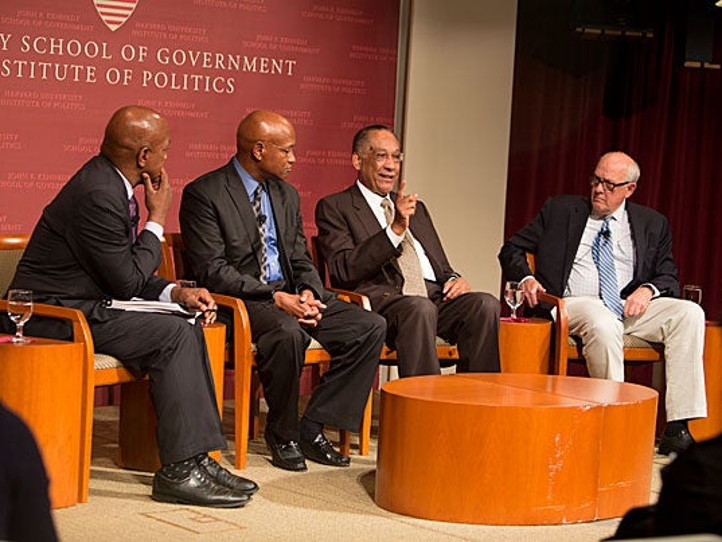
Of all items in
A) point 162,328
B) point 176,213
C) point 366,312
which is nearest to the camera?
point 162,328

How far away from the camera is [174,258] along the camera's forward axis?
5.46 m

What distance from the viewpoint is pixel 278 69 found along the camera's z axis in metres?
6.59

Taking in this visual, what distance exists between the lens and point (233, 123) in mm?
6462

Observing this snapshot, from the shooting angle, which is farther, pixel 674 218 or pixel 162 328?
pixel 674 218

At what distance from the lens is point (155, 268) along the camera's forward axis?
15.6 ft

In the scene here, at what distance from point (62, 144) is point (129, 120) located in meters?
1.49

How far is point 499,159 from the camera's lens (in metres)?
7.24

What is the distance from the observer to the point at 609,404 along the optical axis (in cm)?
444

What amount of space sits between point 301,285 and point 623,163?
5.40 feet

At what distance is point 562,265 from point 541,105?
1714mm

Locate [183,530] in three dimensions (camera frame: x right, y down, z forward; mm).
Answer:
(-526, 769, 4078)

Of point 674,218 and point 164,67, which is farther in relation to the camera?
point 674,218

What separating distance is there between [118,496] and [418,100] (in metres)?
3.22

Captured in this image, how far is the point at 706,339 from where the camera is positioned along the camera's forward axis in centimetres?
598

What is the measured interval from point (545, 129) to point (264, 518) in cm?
395

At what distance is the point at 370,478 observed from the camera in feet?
16.4

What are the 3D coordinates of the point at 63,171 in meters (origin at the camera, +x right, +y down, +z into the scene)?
(-1.30, -0.43, 6.02)

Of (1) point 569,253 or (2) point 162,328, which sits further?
(1) point 569,253

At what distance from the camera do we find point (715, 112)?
7.93 m

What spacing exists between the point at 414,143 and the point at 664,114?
165 cm

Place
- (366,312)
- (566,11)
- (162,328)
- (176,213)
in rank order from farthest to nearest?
(566,11), (176,213), (366,312), (162,328)

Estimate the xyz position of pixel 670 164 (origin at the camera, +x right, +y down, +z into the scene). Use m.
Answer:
(1.78, -0.61, 7.91)
